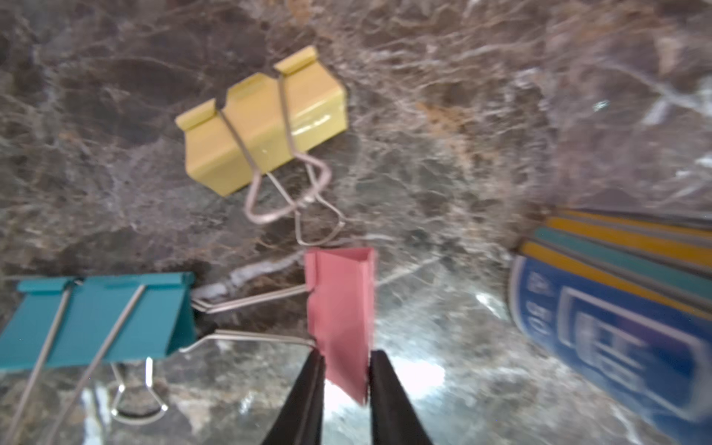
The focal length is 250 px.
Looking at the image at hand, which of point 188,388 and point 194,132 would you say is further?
point 188,388

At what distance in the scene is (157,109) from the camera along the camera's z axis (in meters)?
0.081

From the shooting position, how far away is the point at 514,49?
94 millimetres

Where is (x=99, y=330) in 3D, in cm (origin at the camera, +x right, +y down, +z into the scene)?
(-8.1, 3.3, 8.1)

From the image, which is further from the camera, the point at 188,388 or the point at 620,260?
the point at 188,388

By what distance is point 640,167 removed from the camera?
11.0cm

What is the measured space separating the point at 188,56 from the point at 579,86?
0.146m

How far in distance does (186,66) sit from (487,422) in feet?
0.615

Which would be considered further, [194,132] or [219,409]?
[219,409]

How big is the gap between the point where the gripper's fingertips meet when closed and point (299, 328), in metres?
0.022

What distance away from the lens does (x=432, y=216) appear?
100 mm

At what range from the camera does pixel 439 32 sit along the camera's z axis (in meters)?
0.089

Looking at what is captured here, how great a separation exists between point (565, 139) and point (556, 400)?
119mm

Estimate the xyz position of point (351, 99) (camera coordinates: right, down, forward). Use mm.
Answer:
(1, -41, 89)

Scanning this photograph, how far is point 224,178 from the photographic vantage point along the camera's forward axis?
0.249ft

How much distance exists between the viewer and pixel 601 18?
9.7 centimetres

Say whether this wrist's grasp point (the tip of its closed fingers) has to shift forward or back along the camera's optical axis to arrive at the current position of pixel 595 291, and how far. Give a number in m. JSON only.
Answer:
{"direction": "back", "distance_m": 0.017}

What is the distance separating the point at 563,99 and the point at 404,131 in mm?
68

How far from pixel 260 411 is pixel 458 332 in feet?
0.294

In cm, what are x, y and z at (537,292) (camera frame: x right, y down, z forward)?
(7.4, 2.6, 9.7)

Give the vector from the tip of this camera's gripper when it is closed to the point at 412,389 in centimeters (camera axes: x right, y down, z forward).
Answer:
(2.9, 2.0, 1.7)

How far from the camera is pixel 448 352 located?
0.365 ft

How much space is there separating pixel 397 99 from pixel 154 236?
0.097m

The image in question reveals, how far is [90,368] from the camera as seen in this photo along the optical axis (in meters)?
0.081

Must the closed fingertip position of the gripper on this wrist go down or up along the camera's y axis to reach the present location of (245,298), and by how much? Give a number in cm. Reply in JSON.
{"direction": "up", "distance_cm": 2.3}
